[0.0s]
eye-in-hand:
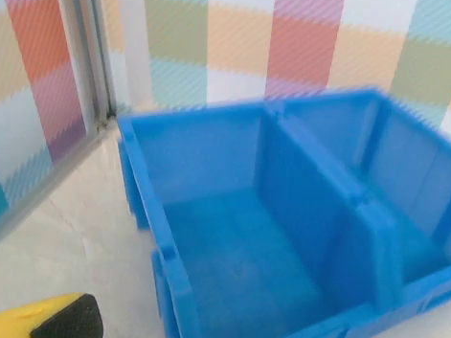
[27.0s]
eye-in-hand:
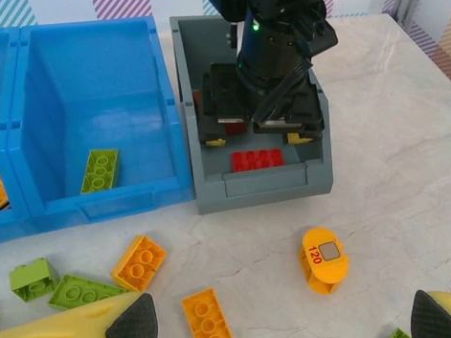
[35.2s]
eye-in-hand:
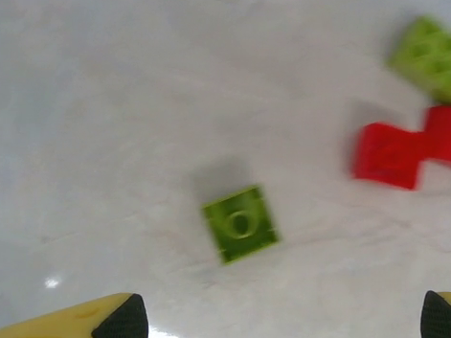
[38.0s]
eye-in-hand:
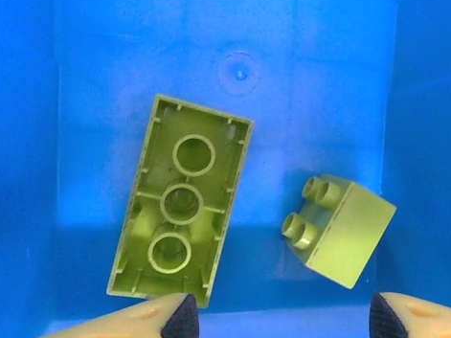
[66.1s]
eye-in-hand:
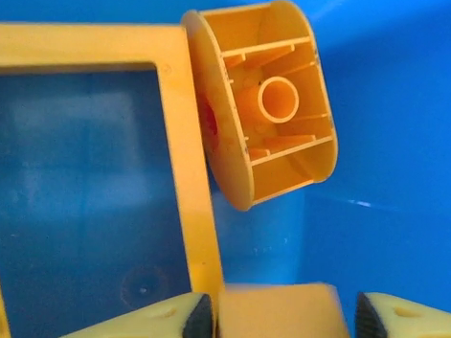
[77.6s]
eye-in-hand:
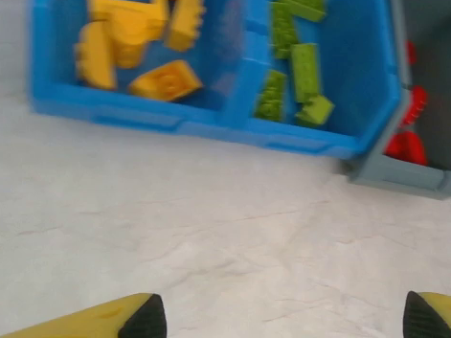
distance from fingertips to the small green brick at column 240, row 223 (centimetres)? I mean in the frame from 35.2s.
9.6 centimetres
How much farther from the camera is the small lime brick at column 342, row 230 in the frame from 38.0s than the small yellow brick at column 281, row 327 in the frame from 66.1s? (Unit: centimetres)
3.5 centimetres
